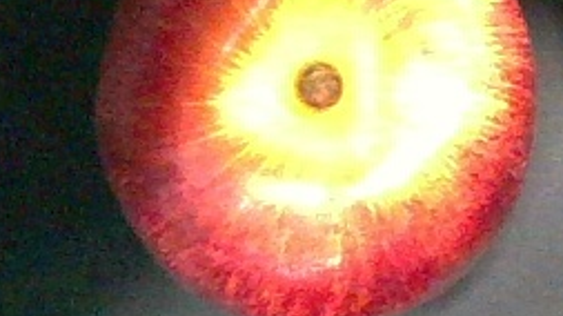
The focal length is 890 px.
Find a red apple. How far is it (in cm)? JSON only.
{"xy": [317, 99], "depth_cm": 13.1}
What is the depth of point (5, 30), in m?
0.20
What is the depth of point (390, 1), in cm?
13.2
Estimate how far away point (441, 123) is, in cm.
13.2
